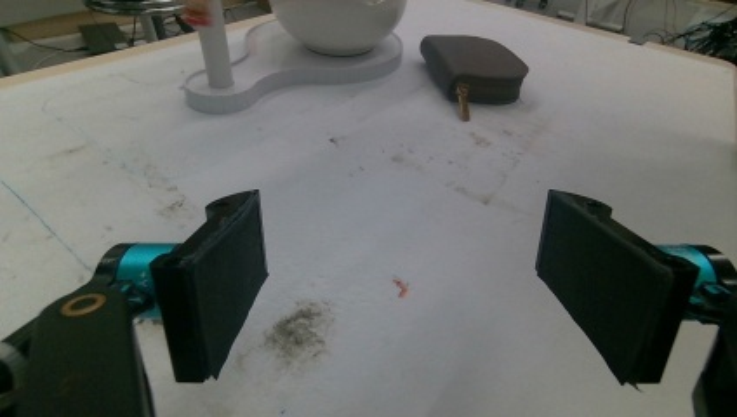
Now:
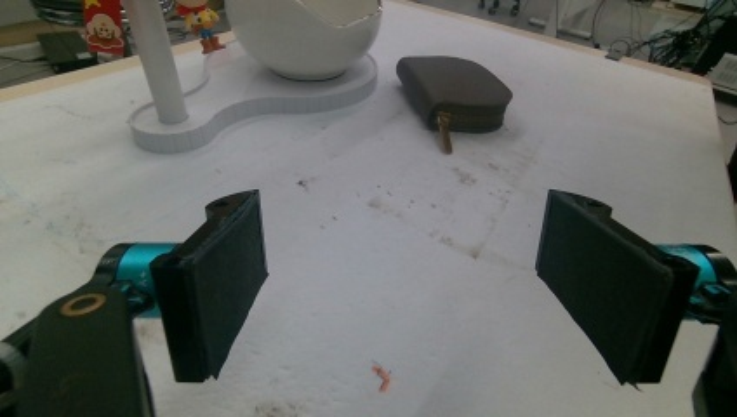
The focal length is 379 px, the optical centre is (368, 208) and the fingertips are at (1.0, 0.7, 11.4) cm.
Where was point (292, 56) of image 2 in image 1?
[326, 32]
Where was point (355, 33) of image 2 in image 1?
[382, 12]
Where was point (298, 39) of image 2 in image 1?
[331, 15]
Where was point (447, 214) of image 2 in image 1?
[462, 169]
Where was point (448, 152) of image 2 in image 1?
[466, 119]
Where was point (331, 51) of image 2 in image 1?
[360, 27]
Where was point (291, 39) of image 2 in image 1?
[325, 15]
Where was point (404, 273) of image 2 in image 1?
[422, 213]
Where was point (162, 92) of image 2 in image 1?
[213, 61]
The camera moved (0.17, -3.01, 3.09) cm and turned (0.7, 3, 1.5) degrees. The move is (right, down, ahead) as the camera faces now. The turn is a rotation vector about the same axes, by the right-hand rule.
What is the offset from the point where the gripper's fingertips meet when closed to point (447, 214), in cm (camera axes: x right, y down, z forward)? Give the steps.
In image 1: (462, 169)
Lens distortion: small
With the camera's turn undone = (462, 169) rotated by (-0.7, -3, -1.5) degrees = (440, 172)
Shift in y = 172 - 214 = -42 px
Pixels from centre = 172 - 208 = -36 px
Depth = (focal length × move down - pixels from centre × move ahead) / shift = (379 × (-3.01) - (-36) × 3.09) / (-42) = (-1140.79 - (-111.24)) / (-42) = -1029.55 / (-42) = 24.5 cm
Right of the camera = (x - centre x) × depth / focal length = (447 - 368) × 24.5 / 379 = 5.1 cm
Down from the camera = (y - centre y) × depth / focal length = (214 - 208) × 24.5 / 379 = 0.4 cm
Offset = (right, down, depth) - fingertips = (5.1, 0.4, 24.5) - (1.0, 0.7, 11.4) = (4.1, -0.3, 13.1) cm
Between the fingers? no
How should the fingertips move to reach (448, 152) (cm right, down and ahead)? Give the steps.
In image 1: (466, 119)
Lens distortion: small
With the camera's turn undone = (466, 119) rotated by (-0.7, -3, -1.5) degrees = (443, 123)
Shift in y = 123 - 152 = -29 px
Pixels from centre = 123 - 208 = -85 px
Depth = (focal length × move down - pixels from centre × move ahead) / shift = (379 × (-3.01) - (-85) × 3.09) / (-29) = (-1140.79 - (-262.65)) / (-29) = -878.14 / (-29) = 30.3 cm
Right of the camera = (x - centre x) × depth / focal length = (448 - 368) × 30.3 / 379 = 6.4 cm
Down from the camera = (y - centre y) × depth / focal length = (152 - 208) × 30.3 / 379 = -4.5 cm
Offset = (right, down, depth) - fingertips = (6.4, -4.5, 30.3) - (1.0, 0.7, 11.4) = (5.4, -5.2, 18.9) cm
Between the fingers? no
